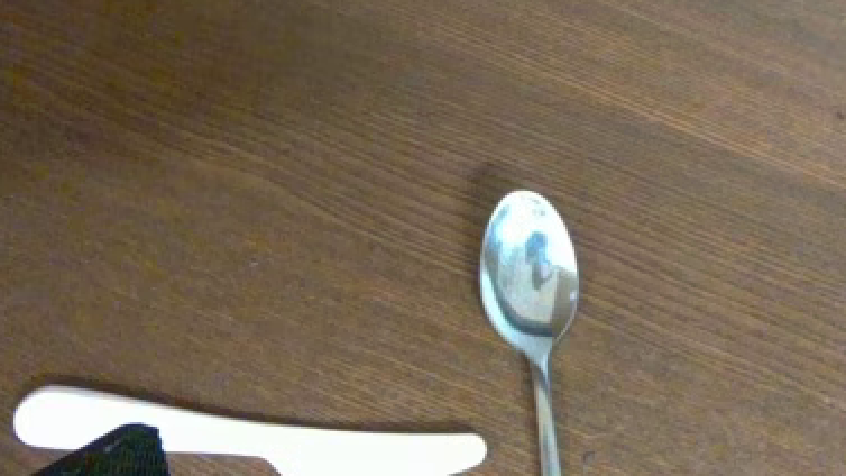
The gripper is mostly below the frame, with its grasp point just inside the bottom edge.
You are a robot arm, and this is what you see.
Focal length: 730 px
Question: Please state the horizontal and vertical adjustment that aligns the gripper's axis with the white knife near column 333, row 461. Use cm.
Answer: Left: 7.0 cm; down: 13.7 cm

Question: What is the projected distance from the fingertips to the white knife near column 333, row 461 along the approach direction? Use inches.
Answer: 5.3 in

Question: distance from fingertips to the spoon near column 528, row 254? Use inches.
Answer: 7.9 in

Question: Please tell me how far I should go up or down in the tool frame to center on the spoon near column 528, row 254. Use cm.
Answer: Down: 7.6 cm

